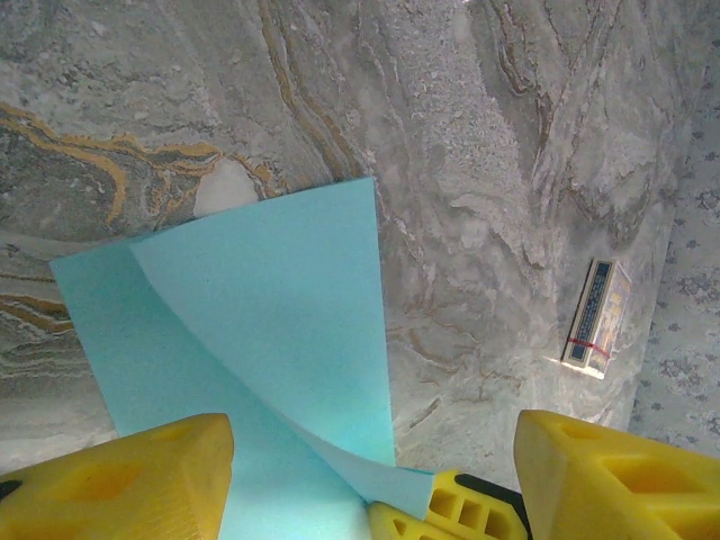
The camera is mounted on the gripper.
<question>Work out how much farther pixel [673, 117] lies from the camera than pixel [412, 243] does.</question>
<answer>approx. 26.2 centimetres</answer>
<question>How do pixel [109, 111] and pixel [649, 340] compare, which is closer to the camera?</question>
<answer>pixel [109, 111]</answer>
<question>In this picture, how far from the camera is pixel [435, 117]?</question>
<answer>approx. 18.4 centimetres</answer>
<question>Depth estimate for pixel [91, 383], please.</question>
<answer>approx. 10.9 centimetres</answer>
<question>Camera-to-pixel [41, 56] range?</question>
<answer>approx. 9.1 centimetres</answer>
